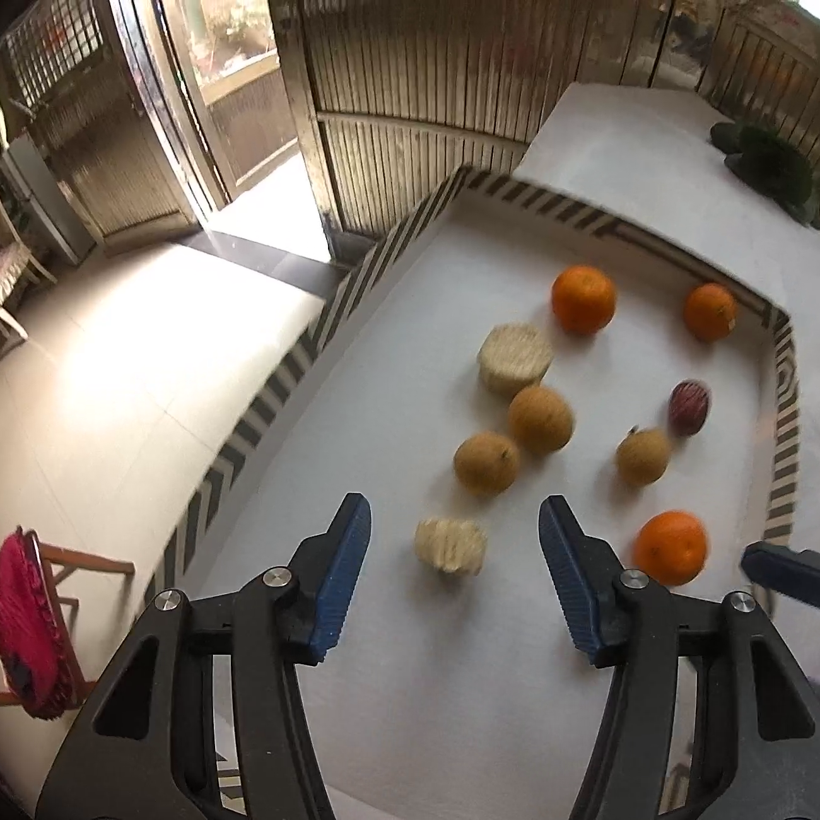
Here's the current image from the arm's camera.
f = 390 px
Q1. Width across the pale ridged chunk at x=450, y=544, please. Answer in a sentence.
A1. The width across the pale ridged chunk at x=450, y=544 works out to 0.025 meters.

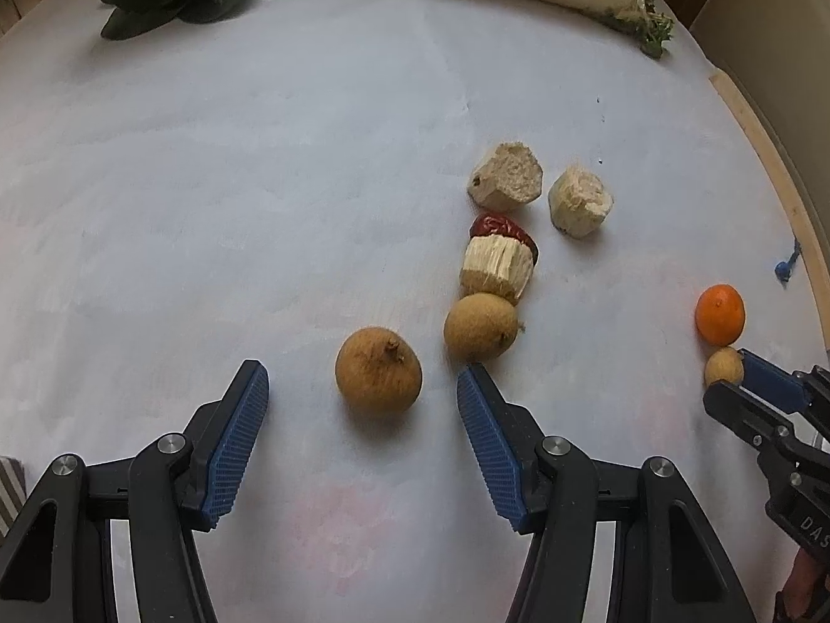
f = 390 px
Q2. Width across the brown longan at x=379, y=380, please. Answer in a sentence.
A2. The width across the brown longan at x=379, y=380 works out to 0.025 meters.

